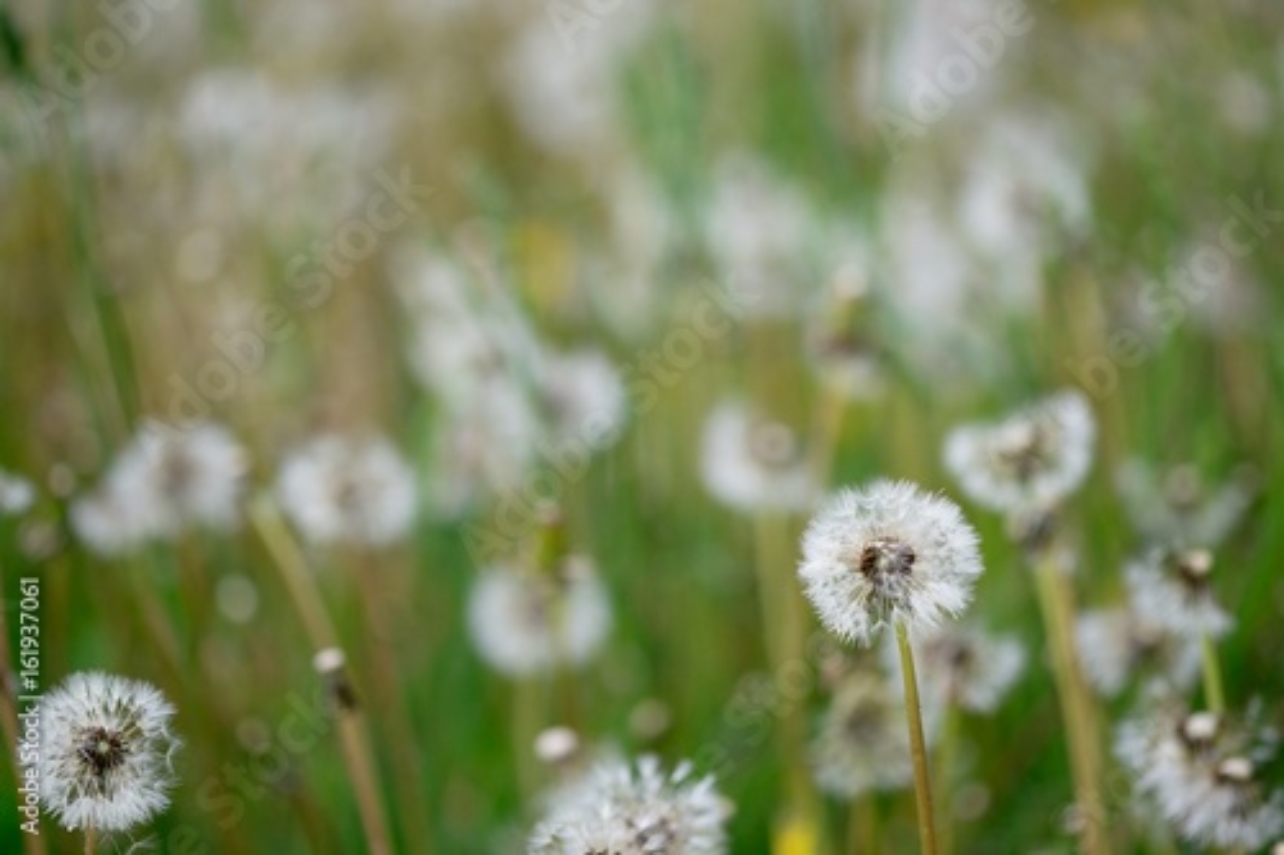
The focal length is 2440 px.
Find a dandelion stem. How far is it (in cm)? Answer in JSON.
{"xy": [784, 653], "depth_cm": 86.2}
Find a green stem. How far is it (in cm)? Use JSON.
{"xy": [1213, 676], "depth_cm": 64.8}
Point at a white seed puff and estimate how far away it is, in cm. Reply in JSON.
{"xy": [887, 561], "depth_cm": 58.0}
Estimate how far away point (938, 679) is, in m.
0.72
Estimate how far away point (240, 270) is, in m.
1.25
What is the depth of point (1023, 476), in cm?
69.6
